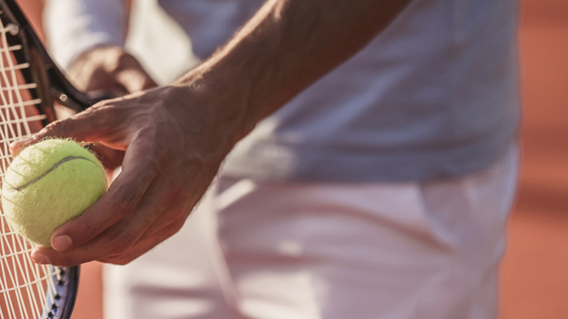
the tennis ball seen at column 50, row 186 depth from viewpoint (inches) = 20.6
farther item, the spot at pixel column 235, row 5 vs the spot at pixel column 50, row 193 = spot at pixel column 235, row 5
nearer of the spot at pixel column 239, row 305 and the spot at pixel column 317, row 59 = spot at pixel column 317, row 59
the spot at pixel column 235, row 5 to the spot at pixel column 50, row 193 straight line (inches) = 8.1
